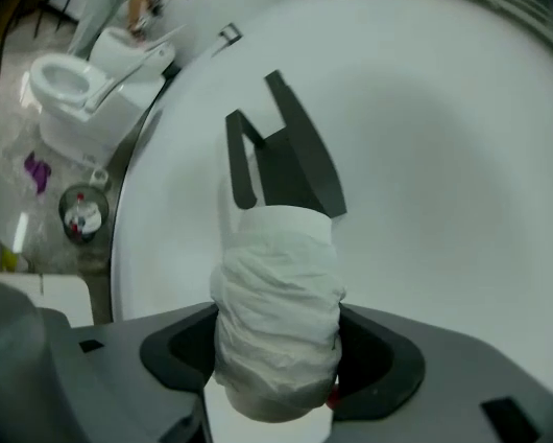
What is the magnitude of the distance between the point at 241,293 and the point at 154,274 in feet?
1.320

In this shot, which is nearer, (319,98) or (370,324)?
(370,324)

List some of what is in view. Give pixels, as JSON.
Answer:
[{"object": "black wall holder", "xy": [284, 162]}]

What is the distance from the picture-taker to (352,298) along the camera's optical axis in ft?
0.479

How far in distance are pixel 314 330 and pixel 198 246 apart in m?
0.262

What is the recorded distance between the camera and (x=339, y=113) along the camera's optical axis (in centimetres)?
20.0

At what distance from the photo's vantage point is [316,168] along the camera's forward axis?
0.111 metres

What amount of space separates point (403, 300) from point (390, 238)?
6.5cm

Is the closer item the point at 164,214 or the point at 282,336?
the point at 282,336

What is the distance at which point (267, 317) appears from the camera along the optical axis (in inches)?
2.45

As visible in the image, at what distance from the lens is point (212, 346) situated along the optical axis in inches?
2.63

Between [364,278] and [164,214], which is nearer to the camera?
[364,278]

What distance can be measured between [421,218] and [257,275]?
17.5 centimetres

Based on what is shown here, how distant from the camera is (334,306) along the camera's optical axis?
0.070m

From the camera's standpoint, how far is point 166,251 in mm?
321

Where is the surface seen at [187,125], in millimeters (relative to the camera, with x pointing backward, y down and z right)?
(-435, -316, -294)

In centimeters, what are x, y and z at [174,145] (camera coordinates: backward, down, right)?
(-44.1, -25.1, -33.6)

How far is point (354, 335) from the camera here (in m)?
0.059
